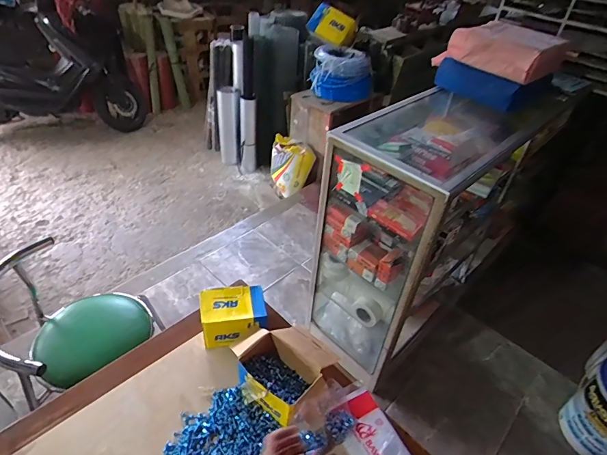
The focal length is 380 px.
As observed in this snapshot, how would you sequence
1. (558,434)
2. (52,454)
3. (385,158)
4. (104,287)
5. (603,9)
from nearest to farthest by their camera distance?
(52,454) → (385,158) → (603,9) → (558,434) → (104,287)

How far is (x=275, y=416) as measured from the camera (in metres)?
0.779

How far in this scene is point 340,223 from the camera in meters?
1.280

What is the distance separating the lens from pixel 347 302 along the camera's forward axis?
1511 millimetres

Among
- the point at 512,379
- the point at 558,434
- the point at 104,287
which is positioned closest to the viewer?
the point at 558,434

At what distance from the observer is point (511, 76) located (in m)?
1.246

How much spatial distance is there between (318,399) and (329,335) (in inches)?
36.14

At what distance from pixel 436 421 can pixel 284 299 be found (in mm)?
885

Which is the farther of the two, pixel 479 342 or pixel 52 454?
pixel 479 342

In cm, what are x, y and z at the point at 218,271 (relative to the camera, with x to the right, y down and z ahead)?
(-46.4, 24.0, 209.3)

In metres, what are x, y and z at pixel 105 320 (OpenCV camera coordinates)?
(-0.651, 0.307, 1.264)

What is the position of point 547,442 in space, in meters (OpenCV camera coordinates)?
(0.980, 0.862, 1.542)

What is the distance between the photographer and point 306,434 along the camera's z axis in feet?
2.406

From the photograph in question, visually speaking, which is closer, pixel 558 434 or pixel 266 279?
pixel 558 434

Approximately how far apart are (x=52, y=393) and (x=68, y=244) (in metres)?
1.594

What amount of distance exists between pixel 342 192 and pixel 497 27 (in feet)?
2.902

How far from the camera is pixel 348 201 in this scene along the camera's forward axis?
121.2 centimetres

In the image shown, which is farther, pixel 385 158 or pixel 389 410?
pixel 389 410

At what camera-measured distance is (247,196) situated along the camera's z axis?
9.552ft

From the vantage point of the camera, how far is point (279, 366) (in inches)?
33.51

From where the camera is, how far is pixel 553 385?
1779 millimetres

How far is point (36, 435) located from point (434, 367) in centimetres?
154.0

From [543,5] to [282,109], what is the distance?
173.0cm
